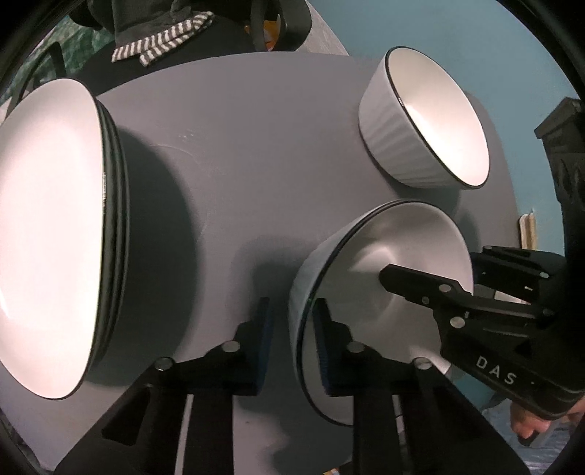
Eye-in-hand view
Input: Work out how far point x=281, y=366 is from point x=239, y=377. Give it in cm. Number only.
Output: 7.2
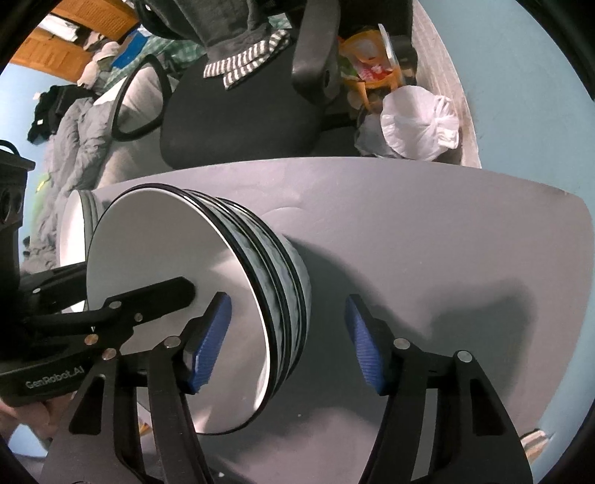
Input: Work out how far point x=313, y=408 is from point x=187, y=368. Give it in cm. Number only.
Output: 13.4
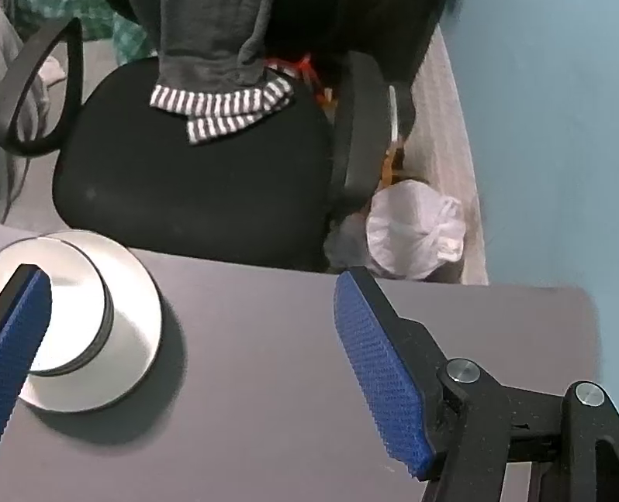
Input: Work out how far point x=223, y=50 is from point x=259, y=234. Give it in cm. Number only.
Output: 34.3
